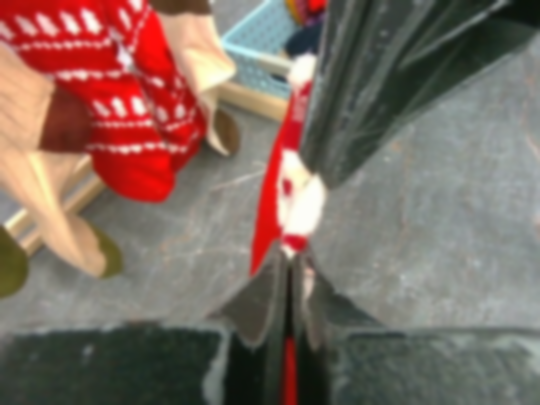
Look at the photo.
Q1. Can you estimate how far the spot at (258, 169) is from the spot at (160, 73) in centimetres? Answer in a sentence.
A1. Measured point to point, the spot at (160, 73) and the spot at (258, 169) are 16.7 cm apart.

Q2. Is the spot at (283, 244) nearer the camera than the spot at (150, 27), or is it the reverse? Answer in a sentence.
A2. Comparing how far the spot at (283, 244) and the spot at (150, 27) are from the camera, the nearer is the spot at (283, 244).

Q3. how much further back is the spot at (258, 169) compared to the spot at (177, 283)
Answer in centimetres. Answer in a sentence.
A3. Seen from the camera, the spot at (258, 169) lies further off than the spot at (177, 283) by about 6.4 cm.

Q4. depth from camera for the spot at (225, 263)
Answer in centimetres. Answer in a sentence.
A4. The spot at (225, 263) sits 37.0 cm from the camera.

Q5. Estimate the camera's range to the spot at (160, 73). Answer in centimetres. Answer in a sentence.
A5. The image puts the spot at (160, 73) at a depth of 28.9 cm.

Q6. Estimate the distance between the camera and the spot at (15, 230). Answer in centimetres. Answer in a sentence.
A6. The estimated depth of the spot at (15, 230) from the camera is 39.8 cm.

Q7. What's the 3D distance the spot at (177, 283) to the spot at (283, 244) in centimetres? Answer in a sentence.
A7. distance from the spot at (177, 283) to the spot at (283, 244) is roughly 26.1 cm

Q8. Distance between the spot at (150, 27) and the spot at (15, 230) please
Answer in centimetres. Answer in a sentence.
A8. The spot at (150, 27) and the spot at (15, 230) are 25.5 cm apart.

